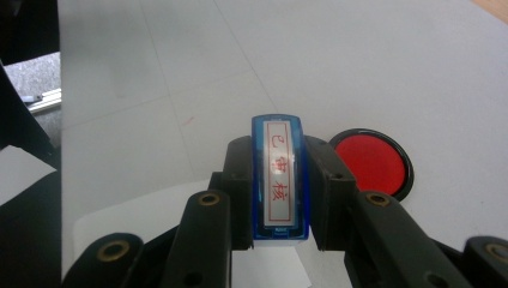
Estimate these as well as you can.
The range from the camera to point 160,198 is 20.9 centimeters.
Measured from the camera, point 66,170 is 22.5 centimeters away.
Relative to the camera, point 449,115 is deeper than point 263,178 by 14.8 centimeters.
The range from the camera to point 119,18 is 33.4 centimeters.
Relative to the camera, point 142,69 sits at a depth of 28.5 centimeters.
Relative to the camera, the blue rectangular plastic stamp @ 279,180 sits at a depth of 9.2 centimeters.
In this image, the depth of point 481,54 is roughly 28.1 centimeters.
